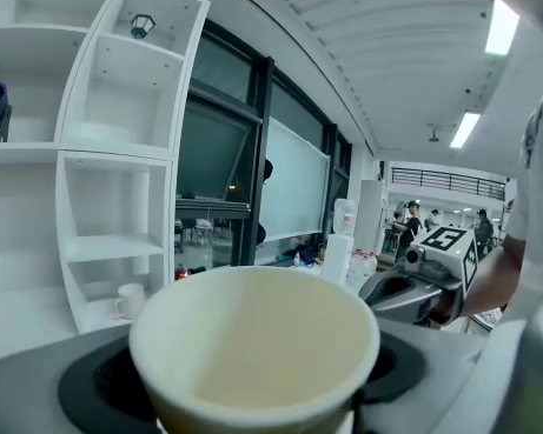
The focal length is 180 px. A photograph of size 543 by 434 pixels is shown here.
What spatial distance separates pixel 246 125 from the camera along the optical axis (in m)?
1.504

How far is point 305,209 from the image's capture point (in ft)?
8.386

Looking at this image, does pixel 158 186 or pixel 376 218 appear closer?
pixel 158 186

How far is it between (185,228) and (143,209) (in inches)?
26.61

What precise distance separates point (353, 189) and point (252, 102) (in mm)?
2838

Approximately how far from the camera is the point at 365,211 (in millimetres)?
3483

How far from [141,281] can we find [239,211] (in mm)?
1002

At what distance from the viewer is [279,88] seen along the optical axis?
6.219 feet

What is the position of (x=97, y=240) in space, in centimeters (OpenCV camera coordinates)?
(-53.9, 6.2, 39.5)

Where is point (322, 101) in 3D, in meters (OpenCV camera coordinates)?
(0.743, -1.627, 2.312)

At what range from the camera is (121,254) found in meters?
0.353

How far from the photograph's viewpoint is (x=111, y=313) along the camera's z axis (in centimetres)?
38.9

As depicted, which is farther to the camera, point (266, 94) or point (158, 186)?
point (266, 94)

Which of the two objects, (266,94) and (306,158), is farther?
(306,158)

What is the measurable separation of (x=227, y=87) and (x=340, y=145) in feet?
8.902

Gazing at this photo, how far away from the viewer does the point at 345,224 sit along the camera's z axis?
228.9cm

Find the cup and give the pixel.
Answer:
(252,371)

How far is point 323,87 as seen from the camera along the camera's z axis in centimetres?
201.1
